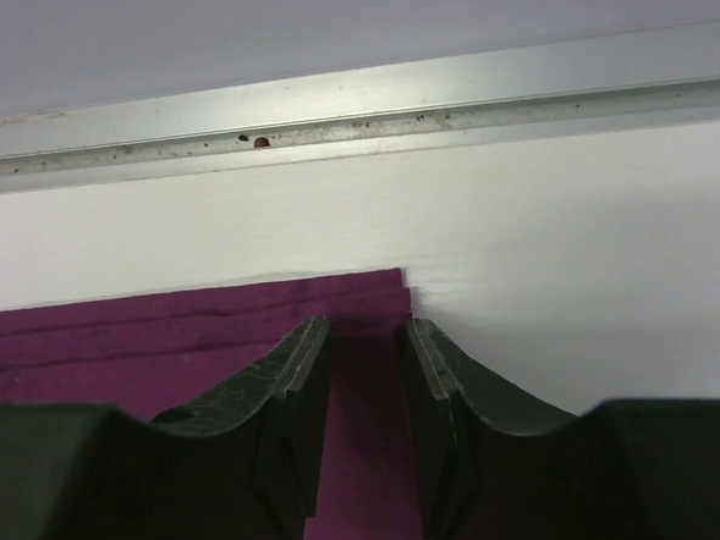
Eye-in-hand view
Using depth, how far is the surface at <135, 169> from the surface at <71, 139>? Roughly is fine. 0.04 meters.
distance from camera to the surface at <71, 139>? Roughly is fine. 0.22 meters.
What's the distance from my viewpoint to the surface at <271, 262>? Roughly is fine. 0.17 meters.
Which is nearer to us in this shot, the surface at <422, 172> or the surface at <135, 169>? The surface at <422, 172>.
